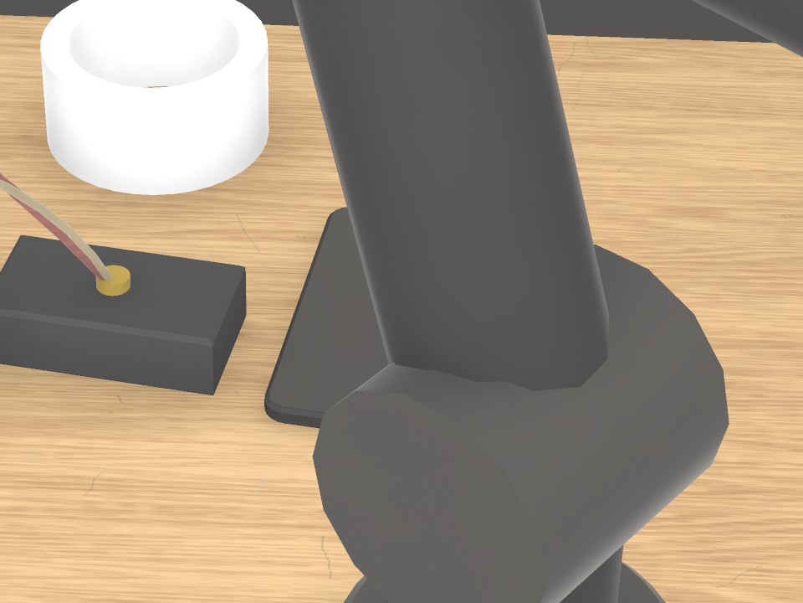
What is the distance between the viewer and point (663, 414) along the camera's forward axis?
30.52 inches

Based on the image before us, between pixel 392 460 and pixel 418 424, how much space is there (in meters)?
0.022

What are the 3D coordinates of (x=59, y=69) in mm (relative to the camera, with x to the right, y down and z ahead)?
(-149, -101, 1101)

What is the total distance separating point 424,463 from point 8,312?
29.5 cm

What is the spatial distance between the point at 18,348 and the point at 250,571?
15.0cm

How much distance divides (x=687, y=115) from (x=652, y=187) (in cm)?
6.3

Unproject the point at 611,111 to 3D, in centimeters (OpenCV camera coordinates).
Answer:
(9.7, -8.8, 117.2)

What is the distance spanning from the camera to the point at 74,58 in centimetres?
113.5

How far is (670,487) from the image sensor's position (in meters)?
0.792

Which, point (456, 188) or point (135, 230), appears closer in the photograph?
point (456, 188)

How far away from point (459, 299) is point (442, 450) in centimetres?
4.6

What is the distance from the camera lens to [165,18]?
3.798 ft

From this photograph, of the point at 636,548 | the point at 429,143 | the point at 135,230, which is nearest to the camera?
the point at 429,143

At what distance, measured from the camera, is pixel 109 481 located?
961 millimetres

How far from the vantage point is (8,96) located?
1.170 metres

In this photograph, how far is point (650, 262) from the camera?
1.080m

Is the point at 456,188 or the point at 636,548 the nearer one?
the point at 456,188

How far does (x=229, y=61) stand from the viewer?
115.2 centimetres

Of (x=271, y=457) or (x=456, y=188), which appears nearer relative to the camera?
(x=456, y=188)

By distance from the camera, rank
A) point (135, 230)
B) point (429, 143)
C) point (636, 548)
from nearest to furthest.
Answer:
1. point (429, 143)
2. point (636, 548)
3. point (135, 230)

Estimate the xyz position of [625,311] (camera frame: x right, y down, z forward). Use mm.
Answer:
(69, 3, 782)

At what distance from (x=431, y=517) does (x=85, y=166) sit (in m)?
0.398

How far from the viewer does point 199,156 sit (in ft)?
3.623
